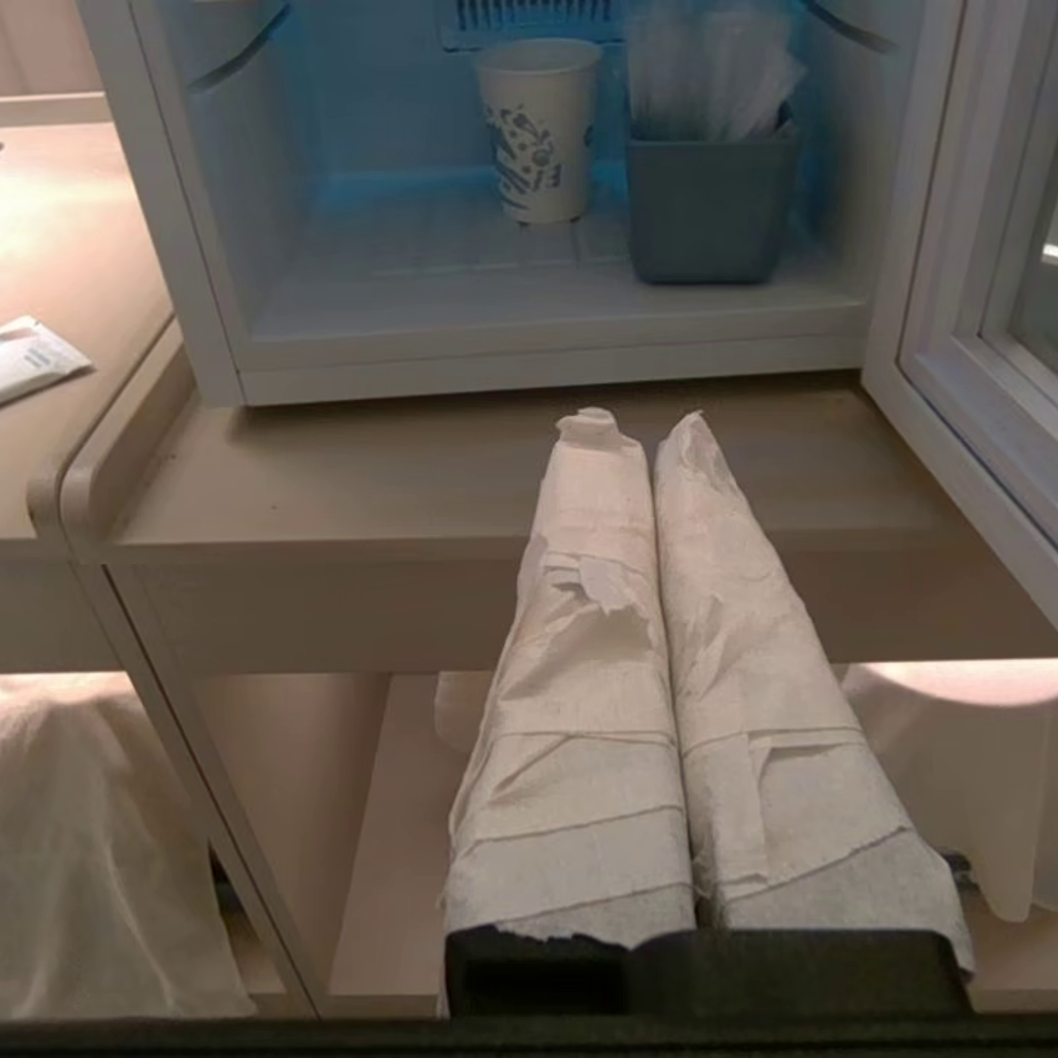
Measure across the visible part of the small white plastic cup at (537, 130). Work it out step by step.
Actual span ≈ 5.7 cm
Edge pixels: (490, 130), (591, 130)
Span in the image = 591 − 490 = 101 px
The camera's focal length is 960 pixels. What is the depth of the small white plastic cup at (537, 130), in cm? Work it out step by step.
Depth = focal length × actual span ÷ span in the image = 960 × 5.7 ÷ 101 = 54.2 cm
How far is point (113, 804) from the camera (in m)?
0.751
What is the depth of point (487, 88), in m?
0.528
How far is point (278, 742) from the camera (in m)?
0.682
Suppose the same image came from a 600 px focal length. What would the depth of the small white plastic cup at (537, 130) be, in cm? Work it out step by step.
Depth = focal length × actual span ÷ span in the image = 600 × 5.7 ÷ 101 = 33.9 cm
